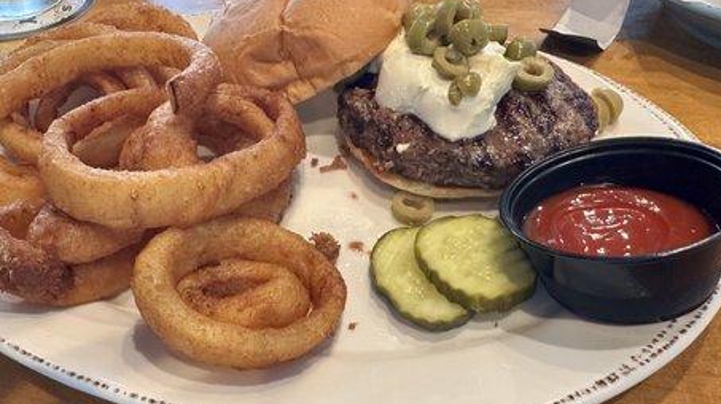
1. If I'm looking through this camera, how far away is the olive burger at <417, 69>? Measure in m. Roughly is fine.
about 0.49 m
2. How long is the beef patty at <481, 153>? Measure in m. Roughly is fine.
about 0.10 m
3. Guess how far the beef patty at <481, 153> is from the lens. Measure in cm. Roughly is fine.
about 48 cm
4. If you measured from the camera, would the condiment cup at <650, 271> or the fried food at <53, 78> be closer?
the condiment cup
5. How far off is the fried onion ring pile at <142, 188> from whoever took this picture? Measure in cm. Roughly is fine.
about 41 cm
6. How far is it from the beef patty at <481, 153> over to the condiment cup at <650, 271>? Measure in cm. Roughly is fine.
about 11 cm
